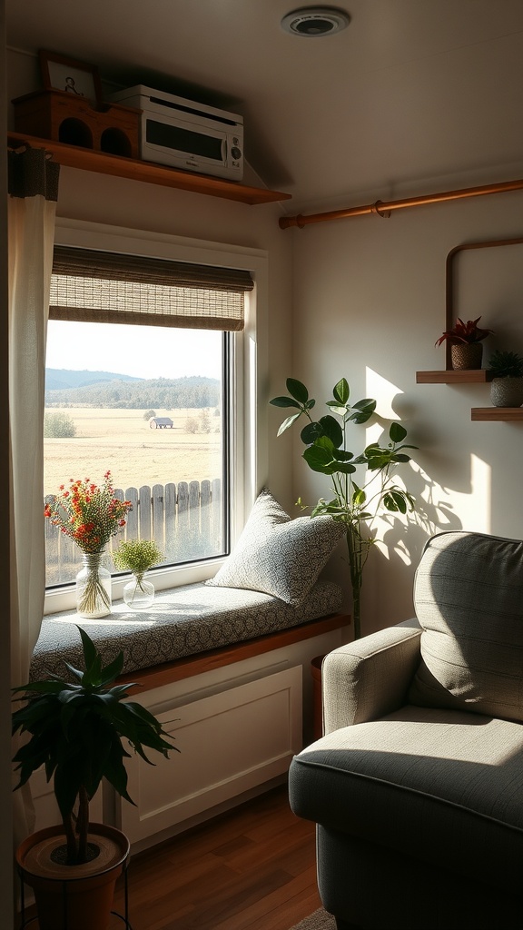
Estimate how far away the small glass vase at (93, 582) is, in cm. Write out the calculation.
Opposite edges: (94, 553), (93, 619)
Physical span ≈ 22.0 cm
Apparent span = √((94 − 93)² + (619 − 553)²) = 66 px
Focal length ≈ 860 px
Distance from the camera = focal length × physical span / apparent span = 860 × 22.0 / 66 = 286.7 cm
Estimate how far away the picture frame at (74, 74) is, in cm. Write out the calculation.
Opposite edges: (38, 68), (101, 87)
Physical span ≈ 21.3 cm
Apparent span = √((101 − 38)² + (87 − 68)²) = 66 px
Distance from the camera = focal length × physical span / apparent span = 860 × 21.3 / 66 = 277.5 cm
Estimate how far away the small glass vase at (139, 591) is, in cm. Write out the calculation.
Opposite edges: (136, 577), (136, 609)
Physical span ≈ 11.6 cm
Apparent span = 609 − 577 = 32 px
Distance from the camera = focal length × physical span / apparent span = 860 × 11.6 / 32 = 311.8 cm
